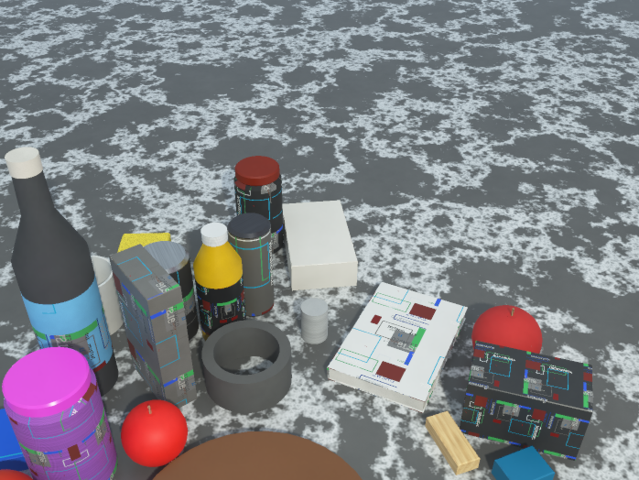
Question: Under 0.7 m from the camera, the spot at pixel (297,89)? (Y/N)
Answer: N

Question: Give me the range from the camera to the bottle at (57,273).
Answer: approximately 0.672 m

Question: Camera-to-block at (523,473) range?
Answer: approximately 0.680 m

